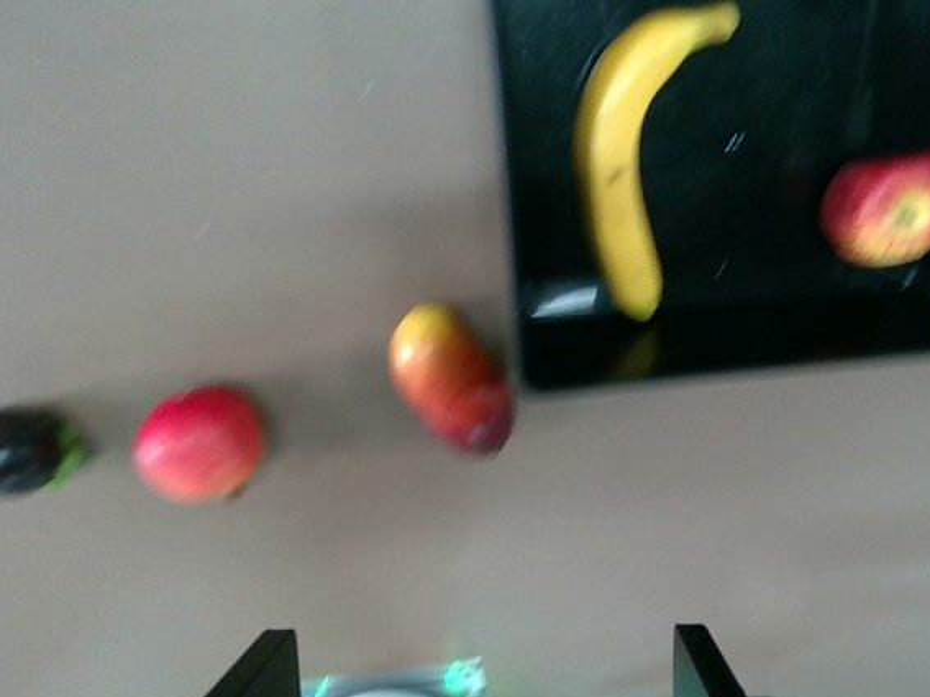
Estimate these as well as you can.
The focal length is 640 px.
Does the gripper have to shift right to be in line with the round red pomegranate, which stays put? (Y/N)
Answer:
N
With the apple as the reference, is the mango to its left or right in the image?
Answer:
Left
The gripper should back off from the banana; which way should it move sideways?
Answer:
Left
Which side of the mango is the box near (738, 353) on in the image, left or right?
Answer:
Right
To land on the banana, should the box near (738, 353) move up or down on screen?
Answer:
Up
